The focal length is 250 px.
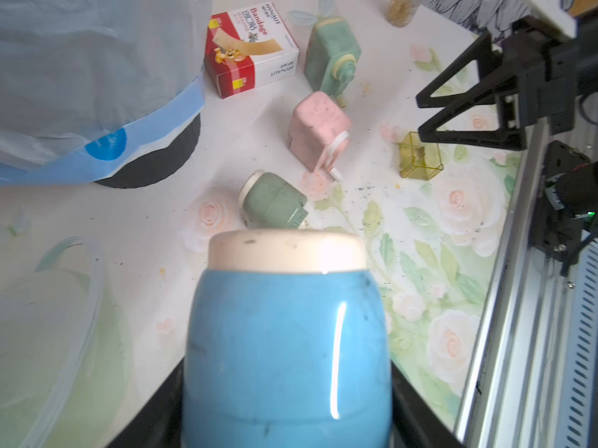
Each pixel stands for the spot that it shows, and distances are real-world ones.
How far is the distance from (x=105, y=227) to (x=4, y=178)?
12.9 centimetres

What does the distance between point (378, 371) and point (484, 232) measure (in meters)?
0.416

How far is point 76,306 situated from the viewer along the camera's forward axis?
0.929ft

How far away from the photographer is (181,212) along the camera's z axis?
1.083ft

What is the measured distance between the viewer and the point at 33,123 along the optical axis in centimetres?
16.4

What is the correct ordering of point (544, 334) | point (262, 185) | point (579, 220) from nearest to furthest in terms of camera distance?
point (262, 185) → point (544, 334) → point (579, 220)

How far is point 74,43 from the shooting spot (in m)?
0.132

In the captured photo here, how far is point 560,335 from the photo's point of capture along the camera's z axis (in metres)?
0.365

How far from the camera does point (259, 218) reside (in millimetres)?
270

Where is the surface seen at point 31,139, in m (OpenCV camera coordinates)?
(-0.196, -0.058, 0.173)

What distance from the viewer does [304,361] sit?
2.27 inches

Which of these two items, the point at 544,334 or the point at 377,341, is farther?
the point at 544,334

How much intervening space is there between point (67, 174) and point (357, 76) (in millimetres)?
428

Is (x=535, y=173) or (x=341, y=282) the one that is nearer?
(x=341, y=282)

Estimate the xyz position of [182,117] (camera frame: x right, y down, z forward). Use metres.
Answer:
(-0.123, -0.105, 0.258)

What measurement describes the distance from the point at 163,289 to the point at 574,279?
57.6 cm

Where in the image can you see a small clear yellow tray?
(420, 161)

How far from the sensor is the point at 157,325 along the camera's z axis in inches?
11.49

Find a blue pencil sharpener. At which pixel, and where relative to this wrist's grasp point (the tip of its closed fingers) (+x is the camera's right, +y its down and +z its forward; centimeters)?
(286,341), offset (0.1, -2.3, -3.9)
